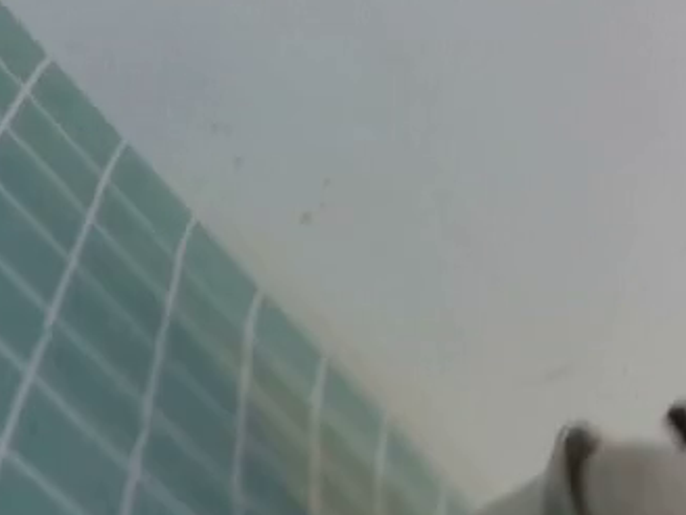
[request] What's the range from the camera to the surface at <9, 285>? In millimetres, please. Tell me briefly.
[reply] Roughly 290 mm.
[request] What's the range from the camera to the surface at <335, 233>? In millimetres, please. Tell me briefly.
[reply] Roughly 428 mm.
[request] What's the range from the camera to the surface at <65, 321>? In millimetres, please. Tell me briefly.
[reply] Roughly 302 mm.
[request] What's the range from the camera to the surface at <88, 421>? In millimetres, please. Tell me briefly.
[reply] Roughly 283 mm.
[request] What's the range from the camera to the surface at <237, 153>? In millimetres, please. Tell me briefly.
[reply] Roughly 409 mm.
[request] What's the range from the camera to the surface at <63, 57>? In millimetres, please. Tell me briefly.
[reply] Roughly 389 mm.
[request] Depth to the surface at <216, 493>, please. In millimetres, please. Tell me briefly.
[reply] 313 mm or so.
